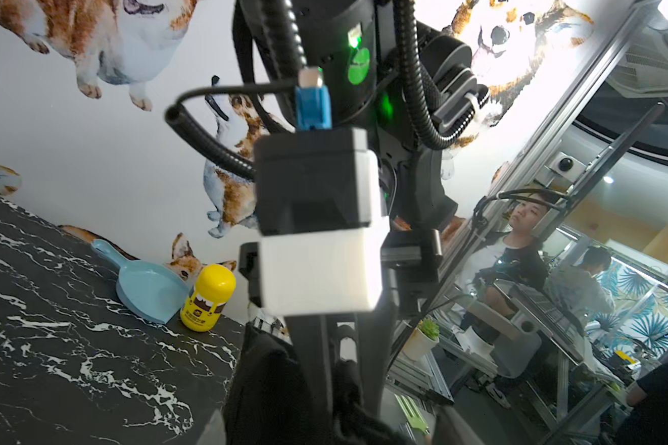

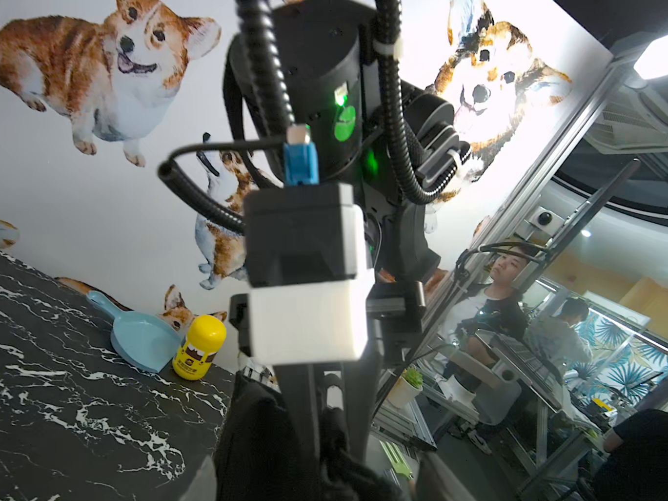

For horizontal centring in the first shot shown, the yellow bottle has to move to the right.
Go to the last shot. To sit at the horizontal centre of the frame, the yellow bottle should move right.
